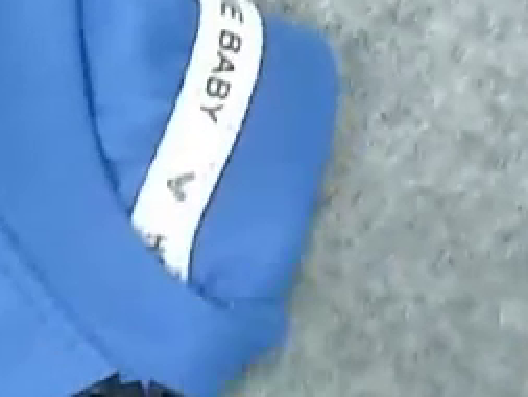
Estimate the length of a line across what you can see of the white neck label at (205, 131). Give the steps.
Physical span ≈ 1.2 cm
Endpoints: (167, 121), (235, 139)
Span in the image = √((235 − 167)² + (139 − 121)²) = 70 px
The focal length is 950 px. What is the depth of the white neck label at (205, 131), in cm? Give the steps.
Distance = focal length × physical span / span in the image = 950 × 1.2 / 70 = 16.3 cm
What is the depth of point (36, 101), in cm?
15.0
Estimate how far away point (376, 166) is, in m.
0.169
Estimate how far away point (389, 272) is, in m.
0.175
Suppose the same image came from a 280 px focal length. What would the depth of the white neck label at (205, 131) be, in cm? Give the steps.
Distance = focal length × physical span / span in the image = 280 × 1.2 / 70 = 4.8 cm
